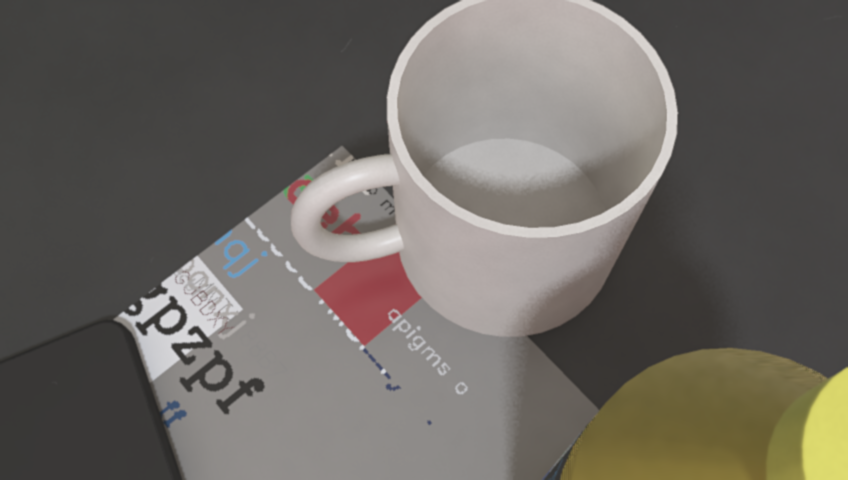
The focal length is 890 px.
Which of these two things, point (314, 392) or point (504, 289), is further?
point (314, 392)

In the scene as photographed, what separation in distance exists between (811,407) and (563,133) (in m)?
0.25

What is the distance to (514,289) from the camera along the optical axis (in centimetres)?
29.1

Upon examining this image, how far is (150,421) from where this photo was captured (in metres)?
0.32

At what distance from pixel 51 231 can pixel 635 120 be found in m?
0.23

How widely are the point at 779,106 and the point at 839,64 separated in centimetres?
3.6

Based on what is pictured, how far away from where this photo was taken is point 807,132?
0.38m

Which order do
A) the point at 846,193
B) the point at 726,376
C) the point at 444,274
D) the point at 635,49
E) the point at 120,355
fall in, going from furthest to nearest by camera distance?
the point at 846,193 → the point at 120,355 → the point at 444,274 → the point at 635,49 → the point at 726,376

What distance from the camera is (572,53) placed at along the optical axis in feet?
1.00

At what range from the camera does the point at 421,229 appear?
285 millimetres

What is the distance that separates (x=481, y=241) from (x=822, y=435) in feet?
0.51

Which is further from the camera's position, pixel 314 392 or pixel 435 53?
pixel 314 392

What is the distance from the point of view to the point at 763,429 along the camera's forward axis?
0.447ft

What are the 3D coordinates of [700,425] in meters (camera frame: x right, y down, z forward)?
(0.046, 0.031, 0.149)

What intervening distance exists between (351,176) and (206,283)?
0.11 metres

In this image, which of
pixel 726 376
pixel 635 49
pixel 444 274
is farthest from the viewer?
pixel 444 274

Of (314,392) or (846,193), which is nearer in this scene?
(314,392)

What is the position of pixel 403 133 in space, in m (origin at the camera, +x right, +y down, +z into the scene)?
(-0.007, -0.036, 0.303)

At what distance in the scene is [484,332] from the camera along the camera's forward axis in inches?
13.34

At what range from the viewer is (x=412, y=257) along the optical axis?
0.32 metres

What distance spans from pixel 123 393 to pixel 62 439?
0.03 metres

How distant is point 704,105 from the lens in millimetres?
381

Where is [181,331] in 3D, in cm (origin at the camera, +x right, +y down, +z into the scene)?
(-9.3, 3.5, 34.2)
